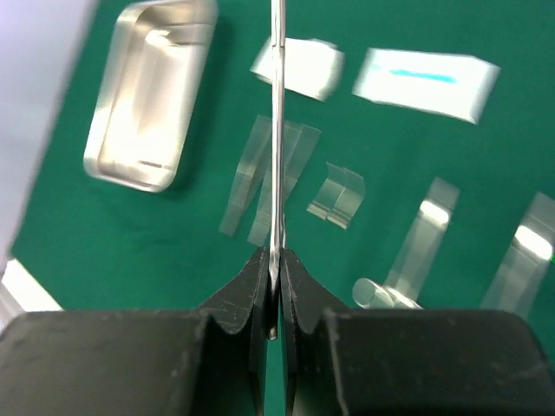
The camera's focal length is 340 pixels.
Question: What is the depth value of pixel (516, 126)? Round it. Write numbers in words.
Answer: twenty-six centimetres

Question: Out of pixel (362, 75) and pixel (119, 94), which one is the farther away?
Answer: pixel (119, 94)

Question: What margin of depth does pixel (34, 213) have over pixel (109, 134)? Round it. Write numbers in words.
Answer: twelve centimetres

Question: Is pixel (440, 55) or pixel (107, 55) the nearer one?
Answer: pixel (440, 55)

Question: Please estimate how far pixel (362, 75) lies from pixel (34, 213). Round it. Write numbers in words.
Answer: sixty centimetres

